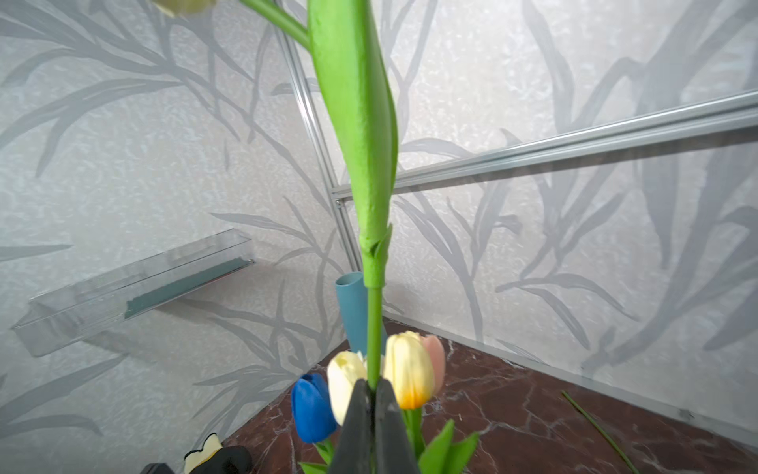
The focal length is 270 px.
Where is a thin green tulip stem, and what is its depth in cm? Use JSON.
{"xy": [375, 292], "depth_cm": 8.1}
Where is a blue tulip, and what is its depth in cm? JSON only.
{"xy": [312, 407], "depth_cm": 18.9}
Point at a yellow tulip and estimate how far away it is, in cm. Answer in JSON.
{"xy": [409, 369], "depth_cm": 17.1}
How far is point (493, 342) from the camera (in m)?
0.617
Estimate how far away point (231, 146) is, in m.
0.665
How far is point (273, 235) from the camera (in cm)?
73.7
